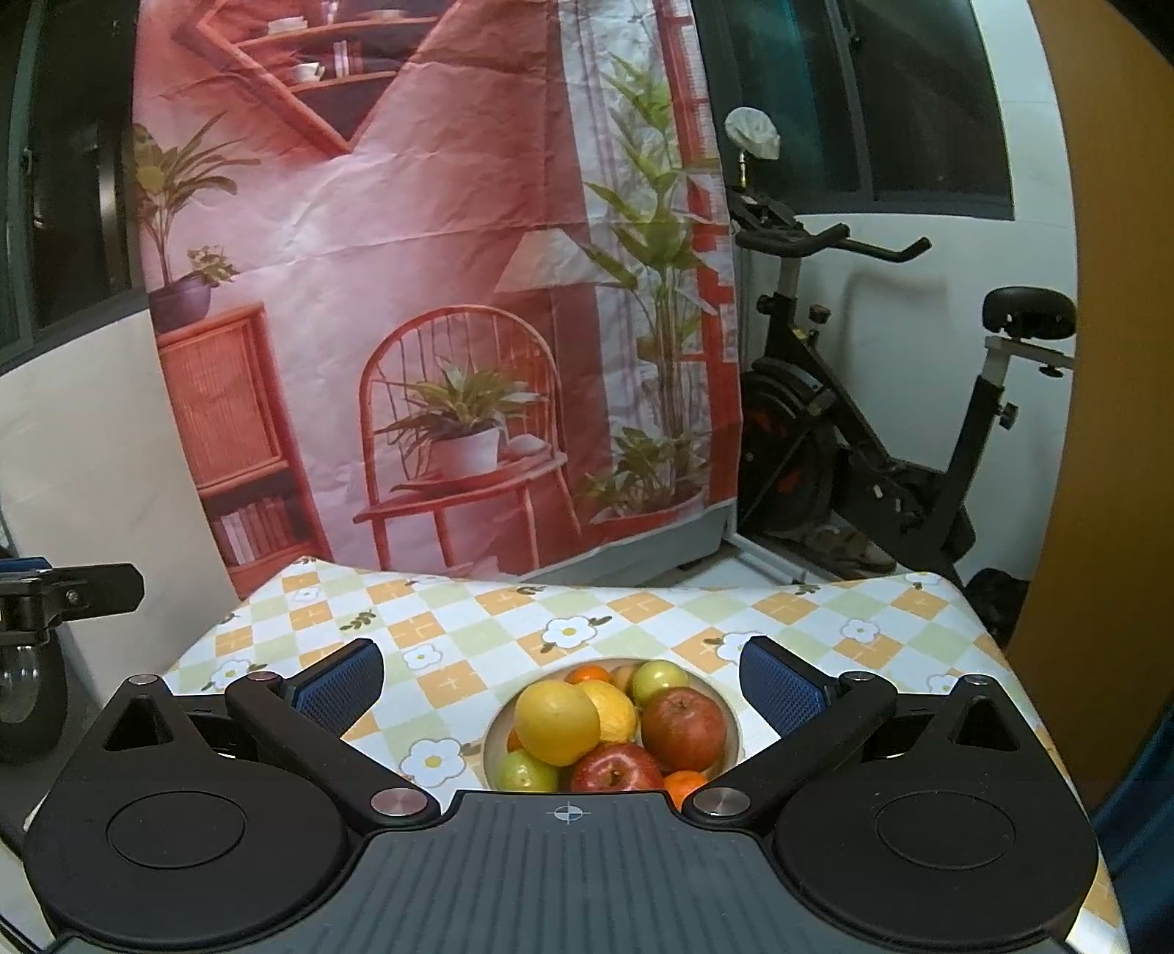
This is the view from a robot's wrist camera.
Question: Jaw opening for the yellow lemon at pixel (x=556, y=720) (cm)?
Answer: Around 5.5 cm

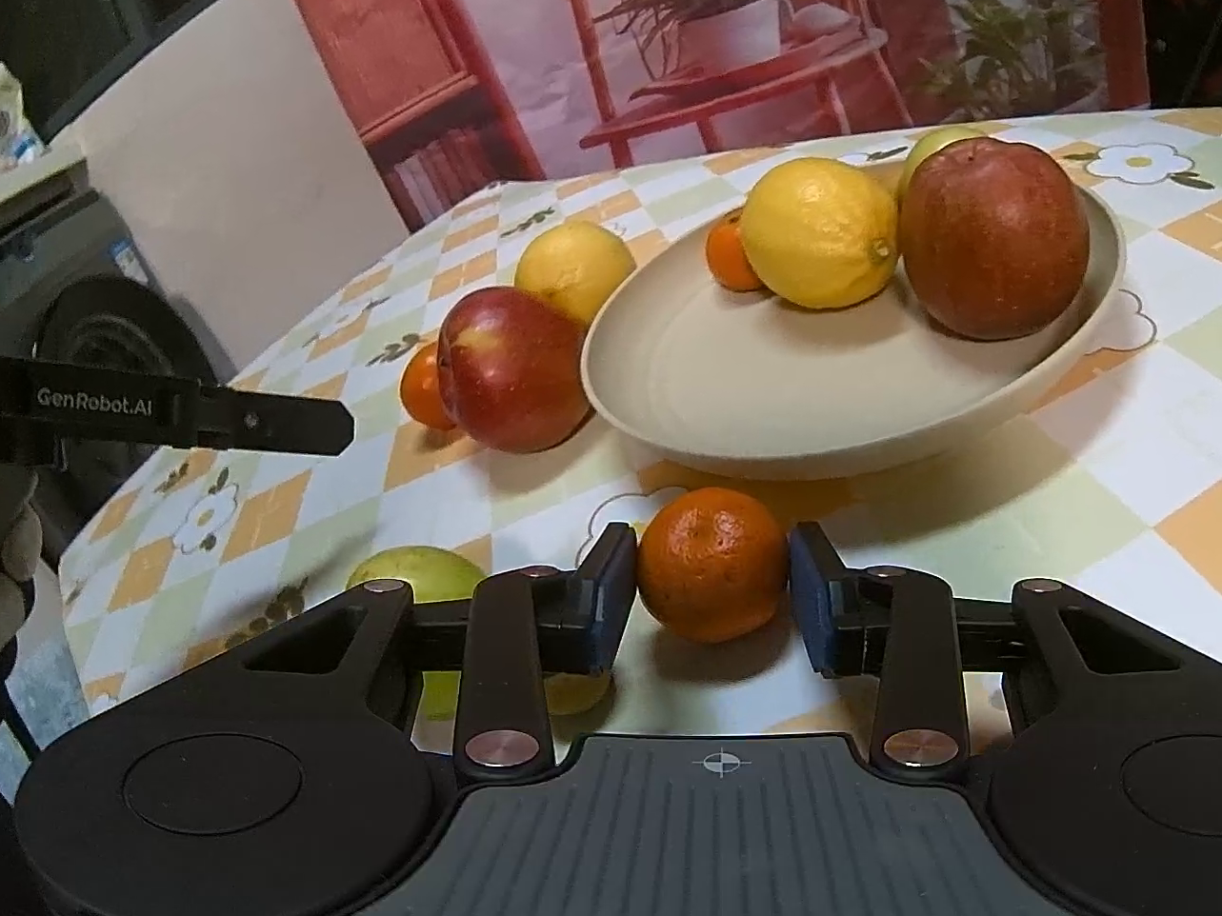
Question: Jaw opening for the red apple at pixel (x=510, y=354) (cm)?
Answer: Around 5.2 cm

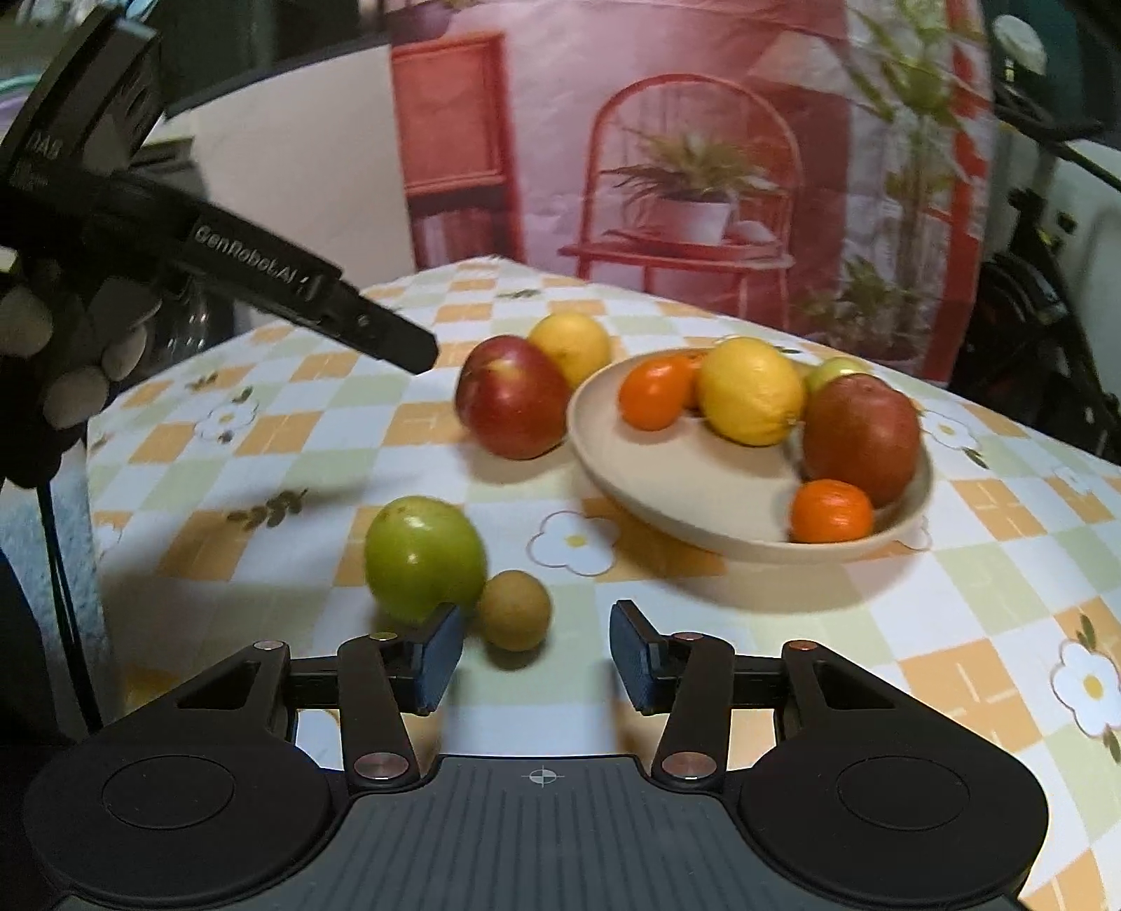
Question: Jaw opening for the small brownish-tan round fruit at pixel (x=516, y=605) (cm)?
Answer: Around 2.3 cm

